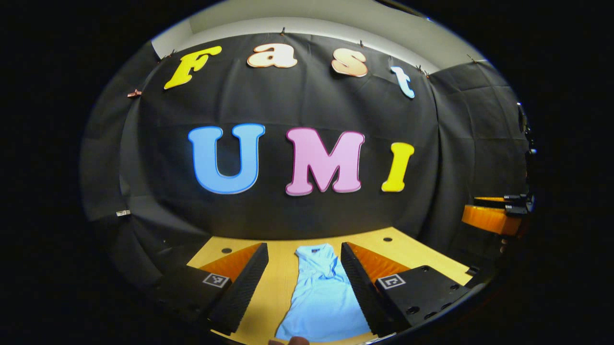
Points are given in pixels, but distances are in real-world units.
Between point column 401, row 240 and point column 404, row 253, the distance is 0.137 meters.
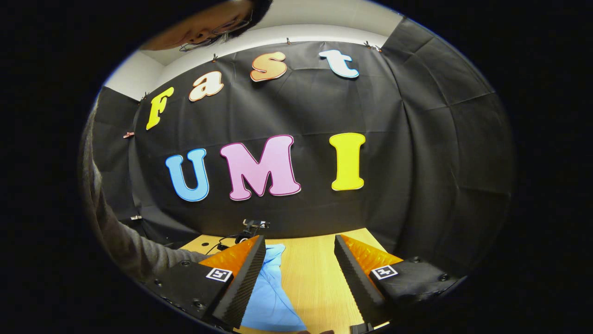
Between point column 332, row 215 and point column 297, row 98, the distance is 0.676 meters.
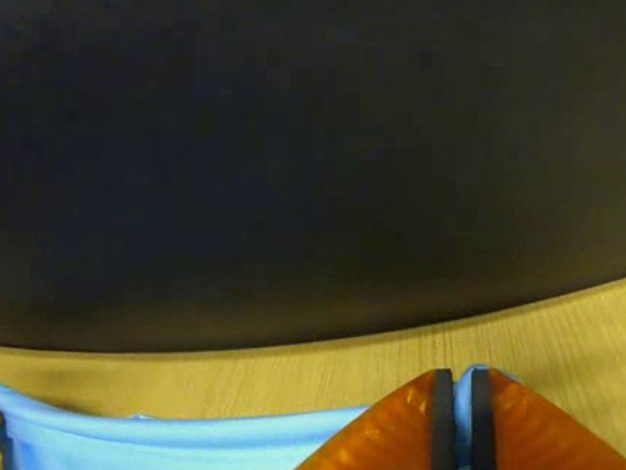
Between point column 491, row 349 and point column 572, row 44, the distance is 0.164 meters.
